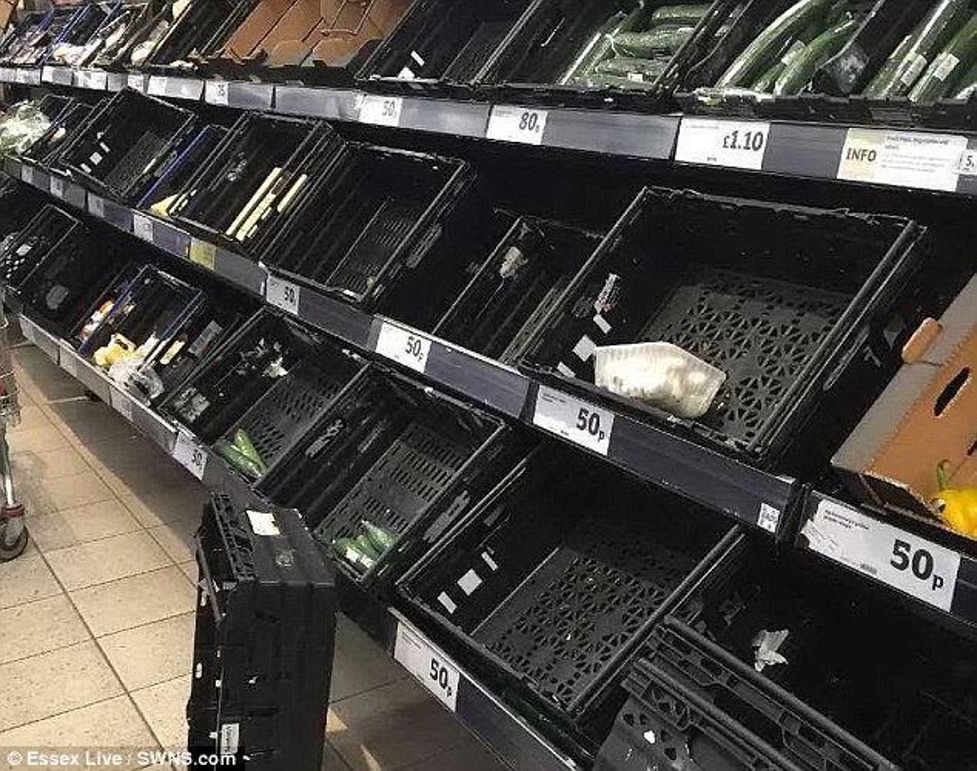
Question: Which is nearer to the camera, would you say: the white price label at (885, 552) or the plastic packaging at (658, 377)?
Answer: white price label

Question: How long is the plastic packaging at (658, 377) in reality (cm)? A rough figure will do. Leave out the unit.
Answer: 17

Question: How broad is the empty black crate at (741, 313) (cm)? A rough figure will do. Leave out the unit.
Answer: 36

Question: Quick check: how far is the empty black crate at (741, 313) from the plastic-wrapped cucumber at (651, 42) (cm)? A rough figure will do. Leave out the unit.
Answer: 48

